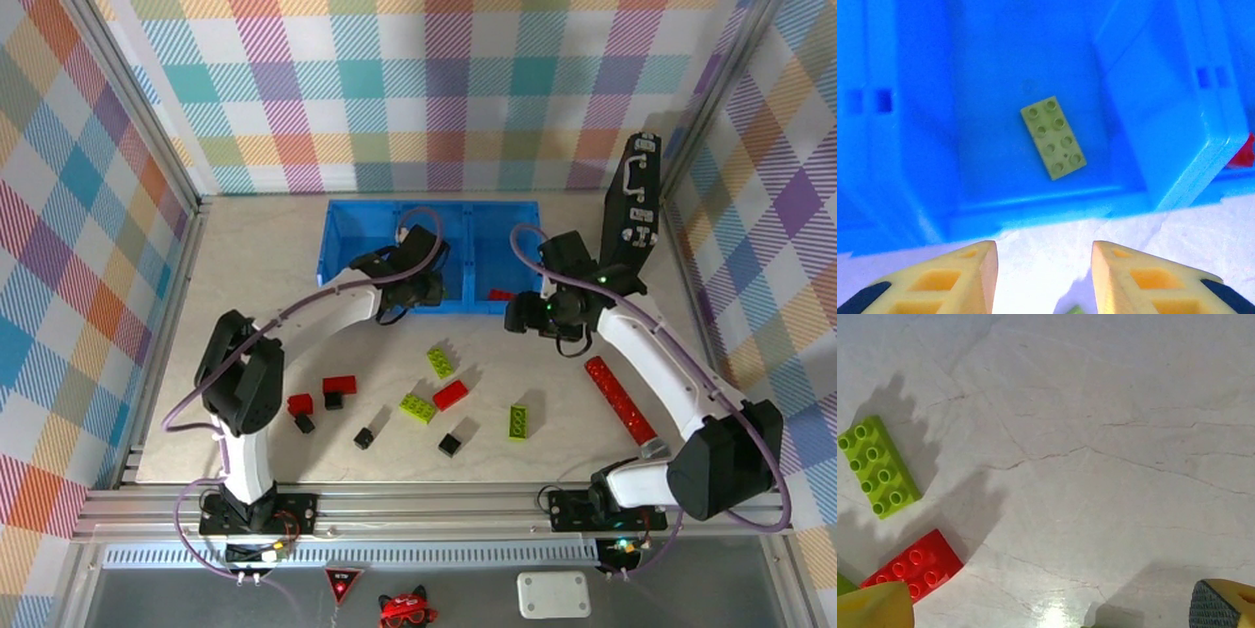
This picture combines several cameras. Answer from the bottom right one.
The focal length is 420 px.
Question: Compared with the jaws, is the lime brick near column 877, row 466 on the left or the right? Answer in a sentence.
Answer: Horizontally, the lime brick near column 877, row 466 is offset from the gripper to the left.

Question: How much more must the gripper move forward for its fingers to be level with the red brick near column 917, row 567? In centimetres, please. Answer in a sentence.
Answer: The approach depth from the fingertips to the red brick near column 917, row 567 is about 13 cm.

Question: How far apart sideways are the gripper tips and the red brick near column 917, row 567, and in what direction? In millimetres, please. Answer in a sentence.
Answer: The lateral shift required before the jaws line up with the red brick near column 917, row 567 is 83 mm left.

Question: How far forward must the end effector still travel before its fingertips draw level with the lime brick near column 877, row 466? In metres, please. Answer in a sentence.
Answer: The along-axis distance from the fingertips to the lime brick near column 877, row 466 works out to 0.17 m.

